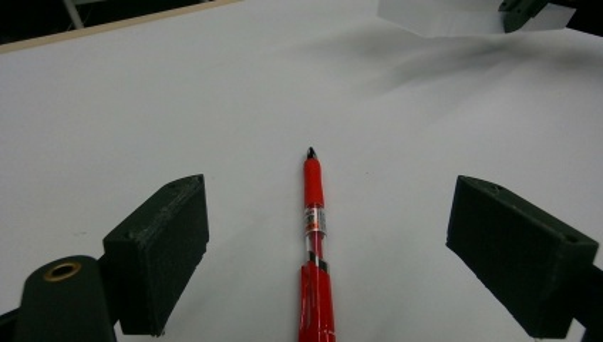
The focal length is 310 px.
Distance of the red pen at [313, 241] relative to the point at [347, 194] (inches)? Number only.
1.9
Guess how far the red pen at [313, 241] is from the lens. Use inches. Number only.
6.7
Is the camera more than 3 in away from the point at [347, 194]? Reply YES or NO.
YES
Say which is more distant from the camera: the point at [569, 91] or the point at [26, 141].
point at [569, 91]
Which of these is closer to the viewer: the point at [474, 153] or the point at [231, 217]?
point at [231, 217]
What is the depth value of the point at [299, 116] (inches)? Number only.
10.4
